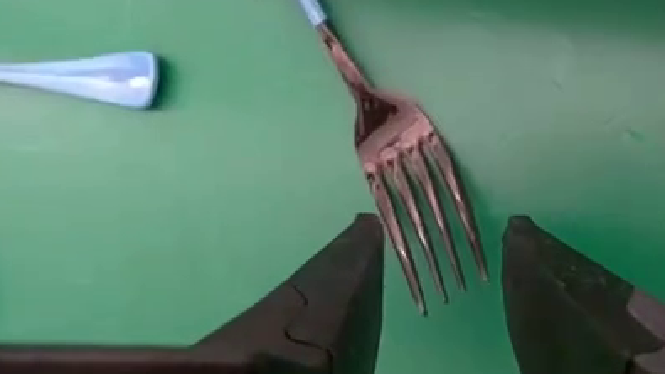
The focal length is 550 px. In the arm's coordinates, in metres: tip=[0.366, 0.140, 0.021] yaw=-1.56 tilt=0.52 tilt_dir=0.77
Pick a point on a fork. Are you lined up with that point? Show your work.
Fork: at (401, 150)
Where the gripper would land: (472, 216)
Error right in the picture ≈ -0.018 m
Error up in the picture ≈ 0.015 m
Picture right, in the arm's axes = (cos(yaw), sin(yaw)) = (cos(-1.56), sin(-1.56)) = (0.011, -1.000)
Picture up, in the arm's axes = (-sin(yaw), cos(yaw)) = (1.000, 0.011)
Move = error right × picture right + error up × picture up = -0.018 × (0.011, -1.000) + 0.015 × (1.000, 0.011) = (0.015, 0.018) m
Target = tip + move = (0.366, 0.140) + (0.015, 0.018) = (0.381, 0.158) m
Length of the move = √(0.015² + 0.018²) = 0.023 m
Lined up (within 0.02 m)? 0.023 ≥ 0.02, so no
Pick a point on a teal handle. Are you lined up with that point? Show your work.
Teal handle: at (113, 78)
Where the gripper would land: (472, 216)
Error right in the picture ≈ -0.114 m
Error up in the picture ≈ 0.037 m
Picture right, in the arm's axes = (cos(yaw), sin(yaw)) = (cos(-1.56), sin(-1.56)) = (0.011, -1.000)
Picture up, in the arm's axes = (-sin(yaw), cos(yaw)) = (1.000, 0.011)
Move = error right × picture right + error up × picture up = -0.114 × (0.011, -1.000) + 0.037 × (1.000, 0.011) = (0.036, 0.114) m
Target = tip + move = (0.366, 0.140) + (0.036, 0.114) = (0.402, 0.254) m
Length of the move = √(0.036² + 0.114²) = 0.120 m
Lined up (within 0.02 m)? 0.120 ≥ 0.02, so no
